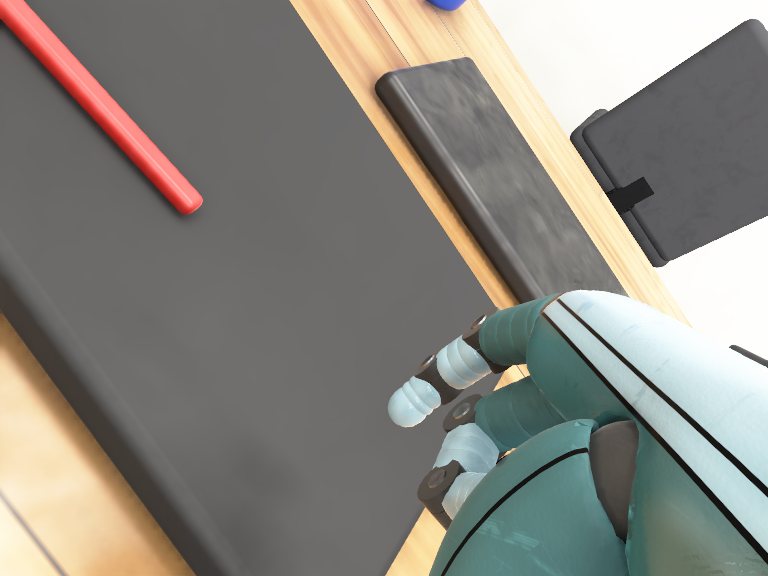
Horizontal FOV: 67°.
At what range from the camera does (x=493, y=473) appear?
84 mm

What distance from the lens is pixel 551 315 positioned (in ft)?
0.369

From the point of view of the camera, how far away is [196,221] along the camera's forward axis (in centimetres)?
22.4

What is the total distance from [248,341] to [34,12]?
0.138m

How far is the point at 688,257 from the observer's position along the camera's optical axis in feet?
8.333

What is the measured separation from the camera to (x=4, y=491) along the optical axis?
0.162m

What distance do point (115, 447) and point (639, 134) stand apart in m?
1.724

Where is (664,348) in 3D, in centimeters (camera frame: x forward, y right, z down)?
(8.4, 4.1, 0.9)

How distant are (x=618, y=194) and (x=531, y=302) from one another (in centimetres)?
173.3

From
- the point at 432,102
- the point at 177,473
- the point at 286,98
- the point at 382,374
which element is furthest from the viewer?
the point at 432,102

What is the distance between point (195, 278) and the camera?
21.2cm

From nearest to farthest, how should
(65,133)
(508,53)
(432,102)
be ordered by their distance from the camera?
(65,133) < (432,102) < (508,53)

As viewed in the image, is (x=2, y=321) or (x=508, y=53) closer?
(x=2, y=321)

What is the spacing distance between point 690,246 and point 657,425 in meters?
1.828

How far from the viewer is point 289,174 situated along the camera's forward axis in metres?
0.277

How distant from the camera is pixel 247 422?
0.658ft

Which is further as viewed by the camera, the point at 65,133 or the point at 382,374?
the point at 382,374

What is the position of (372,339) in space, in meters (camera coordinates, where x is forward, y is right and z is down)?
(0.267, -0.005, 0.024)

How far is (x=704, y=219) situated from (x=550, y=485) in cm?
180.6

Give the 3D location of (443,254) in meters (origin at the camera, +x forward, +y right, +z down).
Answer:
(0.347, 0.036, -0.020)

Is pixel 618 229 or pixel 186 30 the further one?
pixel 618 229

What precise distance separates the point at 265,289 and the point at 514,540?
17.4cm

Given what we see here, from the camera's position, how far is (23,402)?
175 millimetres
